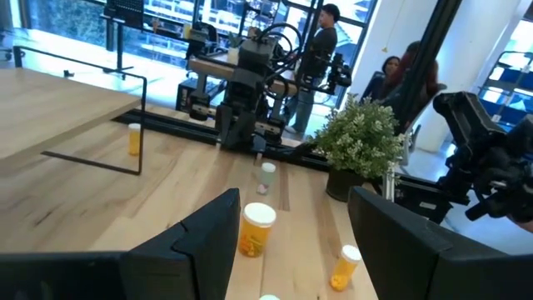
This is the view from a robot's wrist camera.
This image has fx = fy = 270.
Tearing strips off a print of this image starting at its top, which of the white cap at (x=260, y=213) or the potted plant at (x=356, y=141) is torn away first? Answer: the potted plant
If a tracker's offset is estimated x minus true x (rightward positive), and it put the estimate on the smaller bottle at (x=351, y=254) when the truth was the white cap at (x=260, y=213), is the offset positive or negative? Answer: positive
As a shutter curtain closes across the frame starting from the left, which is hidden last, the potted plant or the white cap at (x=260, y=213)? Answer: the potted plant
